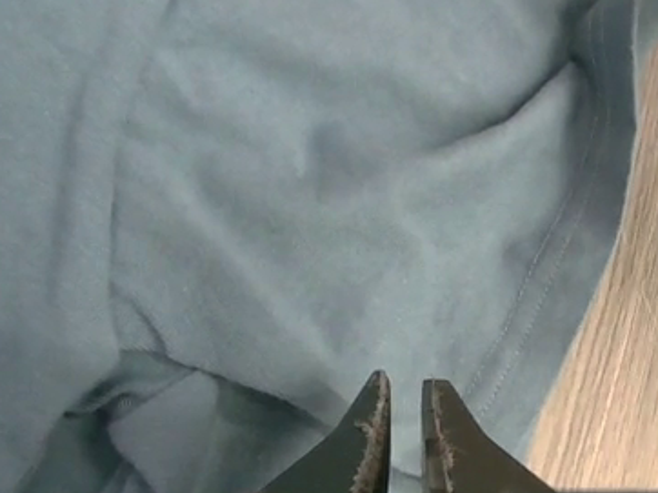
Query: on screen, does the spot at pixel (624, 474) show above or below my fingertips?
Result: In the camera image, the spot at pixel (624, 474) is below the fingertips.
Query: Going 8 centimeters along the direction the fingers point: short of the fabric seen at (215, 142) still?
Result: No
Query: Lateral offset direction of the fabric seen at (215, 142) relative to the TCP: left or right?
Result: It's left for the fabric seen at (215, 142).
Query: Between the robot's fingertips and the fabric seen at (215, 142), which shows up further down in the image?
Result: In the image, the robot's fingertips appear further down.
